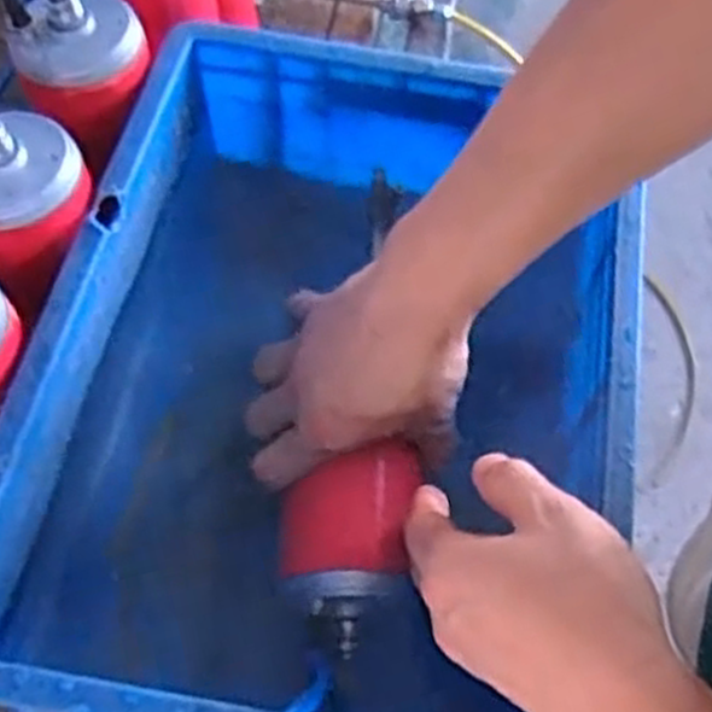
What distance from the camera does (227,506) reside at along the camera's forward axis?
561mm

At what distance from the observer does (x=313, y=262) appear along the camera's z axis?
63.3 cm

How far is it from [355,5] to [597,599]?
1.991ft

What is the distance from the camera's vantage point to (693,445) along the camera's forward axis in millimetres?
1438

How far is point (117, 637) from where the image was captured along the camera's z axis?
1.657 feet

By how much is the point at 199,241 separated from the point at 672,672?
1.264ft

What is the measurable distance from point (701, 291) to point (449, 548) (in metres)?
1.29

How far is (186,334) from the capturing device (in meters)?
0.58

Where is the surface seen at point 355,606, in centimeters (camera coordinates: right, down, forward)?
(0.0, 12.7, 49.7)

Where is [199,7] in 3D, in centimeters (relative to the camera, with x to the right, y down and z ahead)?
(-12.9, -29.0, 80.6)

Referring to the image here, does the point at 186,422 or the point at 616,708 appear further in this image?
the point at 186,422

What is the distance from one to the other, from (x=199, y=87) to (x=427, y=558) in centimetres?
36.1

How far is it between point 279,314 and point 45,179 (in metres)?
0.16

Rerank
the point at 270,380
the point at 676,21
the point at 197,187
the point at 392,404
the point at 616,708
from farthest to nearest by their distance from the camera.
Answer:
the point at 197,187
the point at 270,380
the point at 392,404
the point at 676,21
the point at 616,708

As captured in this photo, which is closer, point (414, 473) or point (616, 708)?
point (616, 708)

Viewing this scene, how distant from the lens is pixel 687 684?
0.32m

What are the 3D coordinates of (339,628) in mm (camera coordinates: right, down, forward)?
(-8, 138, 496)

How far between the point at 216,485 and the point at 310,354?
0.11 meters

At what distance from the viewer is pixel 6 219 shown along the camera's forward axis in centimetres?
50.6

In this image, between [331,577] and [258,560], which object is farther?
[258,560]

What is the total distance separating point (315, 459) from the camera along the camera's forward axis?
518 millimetres

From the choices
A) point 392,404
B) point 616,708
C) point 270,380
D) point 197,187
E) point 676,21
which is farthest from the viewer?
point 197,187

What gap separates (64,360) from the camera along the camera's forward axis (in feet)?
1.61
